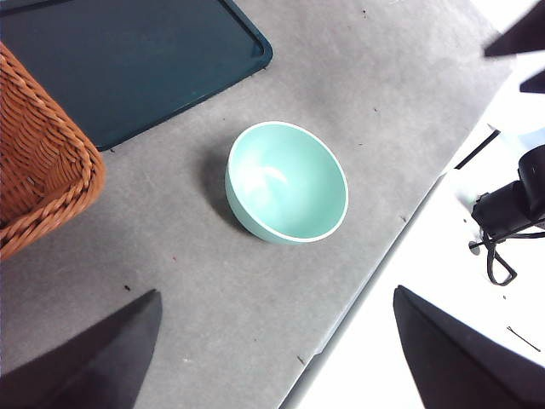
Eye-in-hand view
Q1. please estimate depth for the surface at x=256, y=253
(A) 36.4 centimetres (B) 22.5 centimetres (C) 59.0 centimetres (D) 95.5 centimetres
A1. (A) 36.4 centimetres

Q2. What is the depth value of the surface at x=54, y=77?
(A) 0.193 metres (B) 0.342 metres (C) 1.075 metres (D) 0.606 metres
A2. (B) 0.342 metres

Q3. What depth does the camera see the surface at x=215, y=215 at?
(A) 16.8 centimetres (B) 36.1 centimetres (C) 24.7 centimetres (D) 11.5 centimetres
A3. (B) 36.1 centimetres

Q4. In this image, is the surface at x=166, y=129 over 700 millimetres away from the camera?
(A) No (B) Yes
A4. (A) No

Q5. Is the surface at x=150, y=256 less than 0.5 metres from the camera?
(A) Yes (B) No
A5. (A) Yes

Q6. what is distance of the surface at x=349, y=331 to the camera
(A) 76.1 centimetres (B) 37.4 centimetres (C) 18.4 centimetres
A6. (B) 37.4 centimetres

